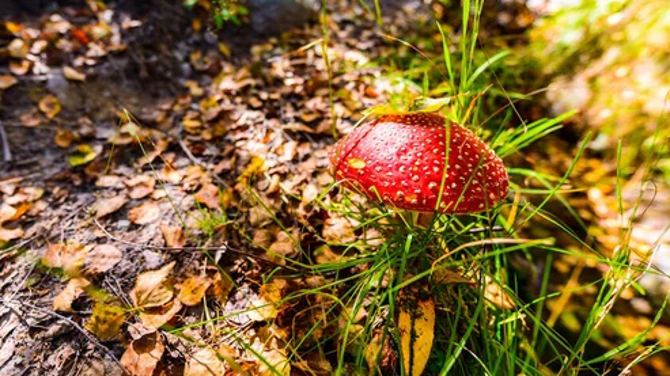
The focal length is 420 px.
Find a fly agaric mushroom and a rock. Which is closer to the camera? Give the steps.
Fly agaric mushroom: pixel (420, 164), depth: about 24.7 cm
Rock: pixel (272, 0), depth: about 63.8 cm
Compare the depths: 24.7 < 63.8
Closer to the camera: fly agaric mushroom
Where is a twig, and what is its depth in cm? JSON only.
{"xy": [71, 325], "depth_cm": 29.8}
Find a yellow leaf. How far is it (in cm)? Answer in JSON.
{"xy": [415, 331], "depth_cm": 27.3}
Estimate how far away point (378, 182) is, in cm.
25.2
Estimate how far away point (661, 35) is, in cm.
45.1
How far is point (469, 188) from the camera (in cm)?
24.7
